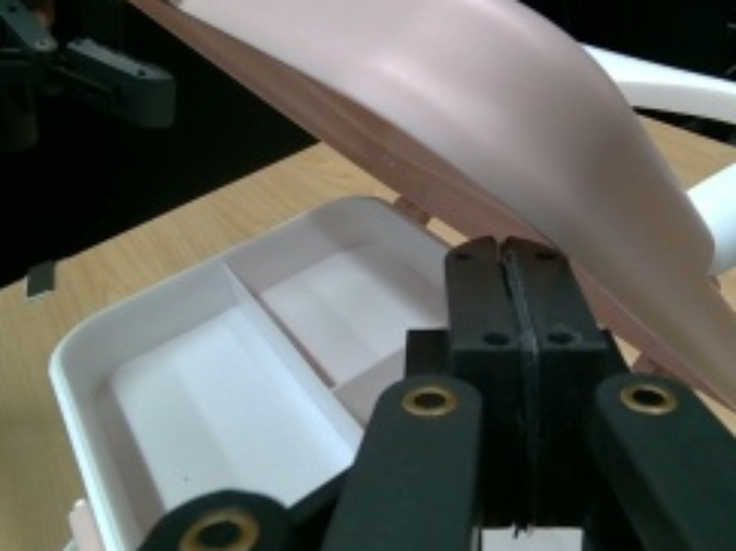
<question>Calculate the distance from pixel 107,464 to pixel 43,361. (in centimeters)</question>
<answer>29.2 cm</answer>
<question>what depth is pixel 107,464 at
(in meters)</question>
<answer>0.240 m</answer>
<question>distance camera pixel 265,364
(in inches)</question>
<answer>11.1 in</answer>
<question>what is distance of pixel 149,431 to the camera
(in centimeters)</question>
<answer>27.0 cm</answer>
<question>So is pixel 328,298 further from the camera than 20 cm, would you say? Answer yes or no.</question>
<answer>Yes</answer>
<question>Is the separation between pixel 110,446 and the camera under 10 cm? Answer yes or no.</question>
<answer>No</answer>
